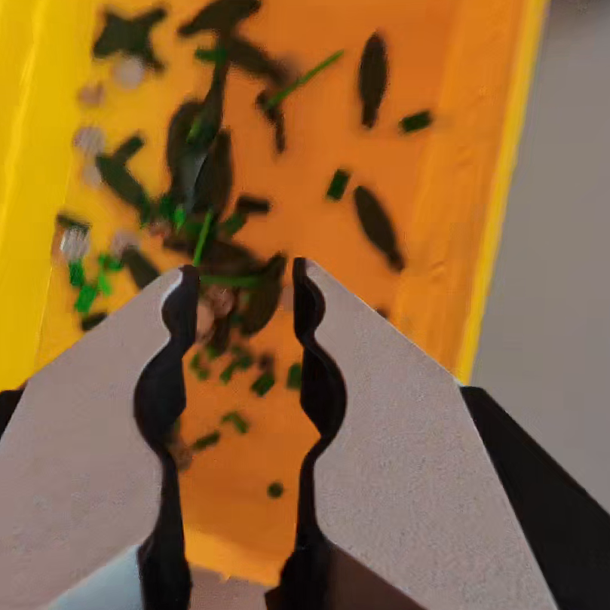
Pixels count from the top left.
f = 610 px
Prompt: Can you tell me whether the spot at (0, 563) or the spot at (226, 75) is closer to the camera?
Response: the spot at (0, 563)

Prompt: Tell me the distance between the camera and the spot at (544, 605).
Response: 0.066 m

Prompt: What is the distance between the camera and the spot at (154, 357)?
Response: 0.100 m

Prompt: Estimate how far from the lens the spot at (139, 371) is.
Response: 0.096 m

Prompt: So is the spot at (276, 53) further from the camera than 0.6 m, would you say?
Response: no

Prompt: Tell me the distance between the camera and the spot at (50, 170).
Response: 0.301 m

